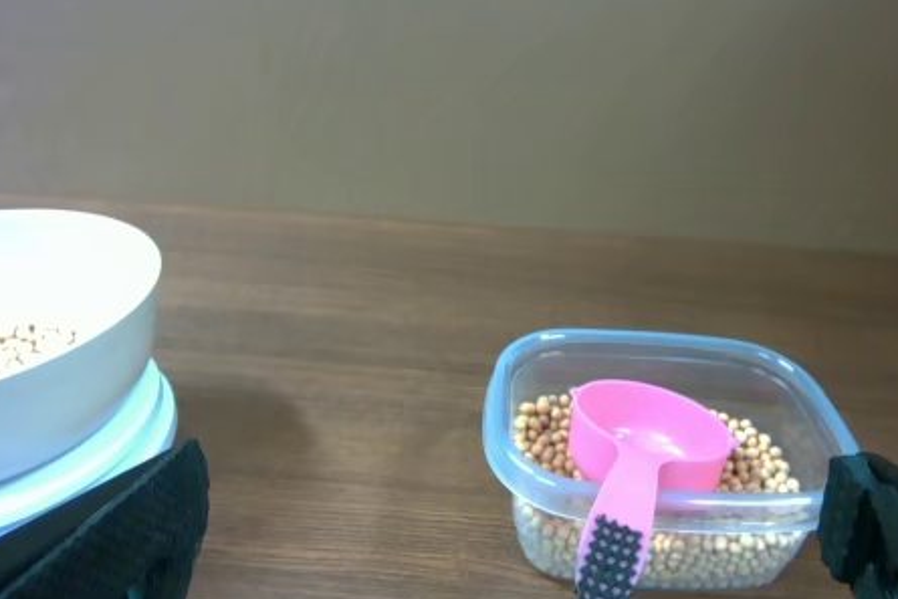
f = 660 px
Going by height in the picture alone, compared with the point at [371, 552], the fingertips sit higher.
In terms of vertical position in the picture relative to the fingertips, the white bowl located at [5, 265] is further up.
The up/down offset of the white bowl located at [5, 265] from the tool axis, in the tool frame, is 8.4 cm down.
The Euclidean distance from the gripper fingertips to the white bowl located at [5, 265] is 37.7 cm.
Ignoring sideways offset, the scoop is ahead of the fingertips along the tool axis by 13.5 cm.
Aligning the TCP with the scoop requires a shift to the right.
